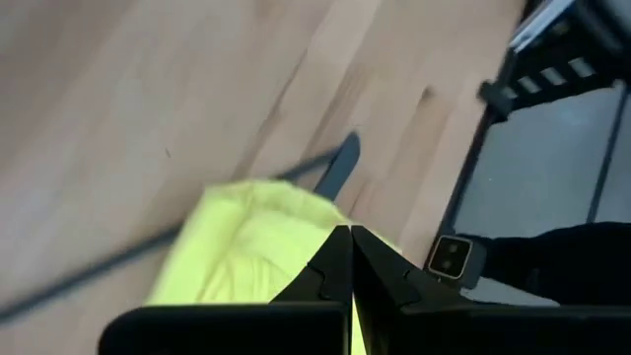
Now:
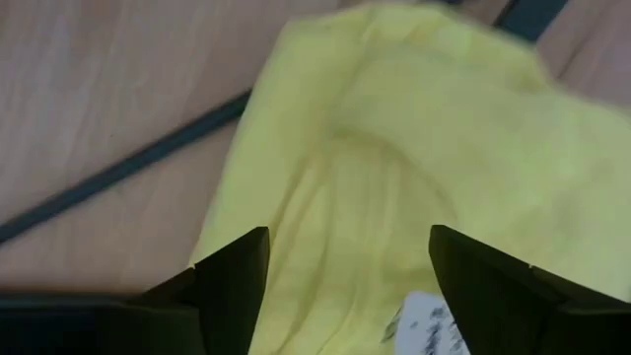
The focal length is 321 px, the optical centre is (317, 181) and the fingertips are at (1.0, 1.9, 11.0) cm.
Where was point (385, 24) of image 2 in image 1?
[258, 193]
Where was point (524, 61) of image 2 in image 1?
[327, 210]
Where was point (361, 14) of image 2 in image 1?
[246, 186]
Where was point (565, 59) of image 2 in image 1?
[350, 206]
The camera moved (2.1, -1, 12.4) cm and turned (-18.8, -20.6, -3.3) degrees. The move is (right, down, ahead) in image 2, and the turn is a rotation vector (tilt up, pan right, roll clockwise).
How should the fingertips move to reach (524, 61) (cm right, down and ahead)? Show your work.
Same point in image 1: (327, 210)
Lens distortion: small
Corrected for the turn = (327, 210) rotated by (18.8, 20.6, 3.3) degrees = (454, 104)
Shift in x = 454 - 524 = -70 px
Pixels from centre = 454 - 317 = 137 px
Depth = (focal length · move right - pixels from centre · move ahead) / shift = (321 · 2.1 - 137 · 12.4) / (-70) = (674.1 - 1698.8) / (-70) = -1024.7 / (-70) = 14.6 cm
Right of the camera ≈ 9.5 cm
Down from the camera ≈ -5.6 cm
Offset = (right, down, depth) - fingertips = (9.5, -5.6, 14.6) - (1.0, 1.9, 11.0) = (8.5, -7.5, 3.6) cm
Is that point where the fingertips would close? no
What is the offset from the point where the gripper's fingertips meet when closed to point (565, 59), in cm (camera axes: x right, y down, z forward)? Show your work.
Same point in image 1: (350, 206)
Lens distortion: small
Corrected for the turn = (350, 206) rotated by (18.8, 20.6, 3.3) degrees = (482, 100)
Shift in x = 482 - 565 = -83 px
Pixels from centre = 482 - 317 = 165 px
Depth = (focal length · move right - pixels from centre · move ahead) / shift = (321 · 2.1 - 165 · 12.4) / (-83) = (674.1 - 2046) / (-83) = -1371.9 / (-83) = 16.5 cm
Right of the camera ≈ 12.9 cm
Down from the camera ≈ -6.4 cm
Offset = (right, down, depth) - fingertips = (12.9, -6.4, 16.5) - (1.0, 1.9, 11.0) = (11.9, -8.3, 5.5) cm
Is that point where the fingertips would close? no
